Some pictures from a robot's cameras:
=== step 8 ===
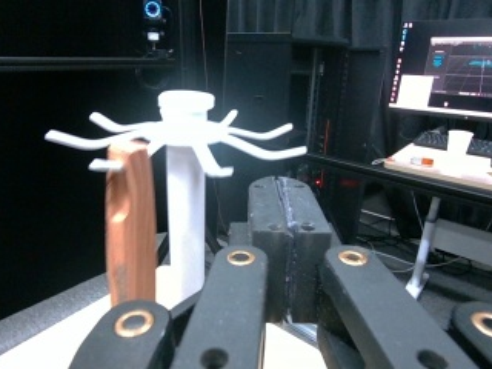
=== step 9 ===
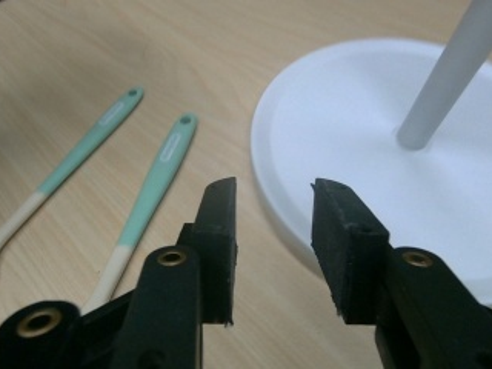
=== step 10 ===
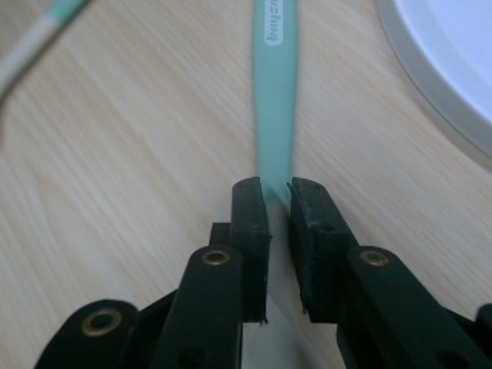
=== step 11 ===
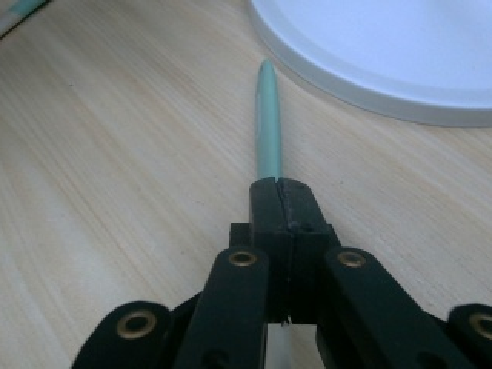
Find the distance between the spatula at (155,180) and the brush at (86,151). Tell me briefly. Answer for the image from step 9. approx 0.06 m
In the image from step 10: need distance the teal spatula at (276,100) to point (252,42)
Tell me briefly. ~0.03 m
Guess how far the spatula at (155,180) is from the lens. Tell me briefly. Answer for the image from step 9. It's roughly 0.21 m from the lens.
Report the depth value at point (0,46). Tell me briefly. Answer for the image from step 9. 0.30 m or so.
